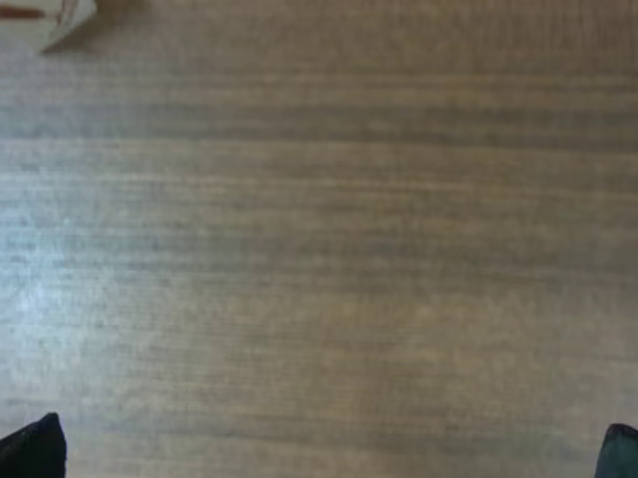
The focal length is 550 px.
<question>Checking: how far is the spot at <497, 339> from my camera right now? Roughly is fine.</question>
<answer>17 cm</answer>
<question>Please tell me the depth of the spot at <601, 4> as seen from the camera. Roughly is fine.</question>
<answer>19 cm</answer>
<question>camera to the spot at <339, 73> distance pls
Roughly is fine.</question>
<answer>19 cm</answer>
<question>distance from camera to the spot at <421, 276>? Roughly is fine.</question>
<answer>18 cm</answer>
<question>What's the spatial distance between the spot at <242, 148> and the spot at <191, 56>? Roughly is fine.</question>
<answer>4 cm</answer>
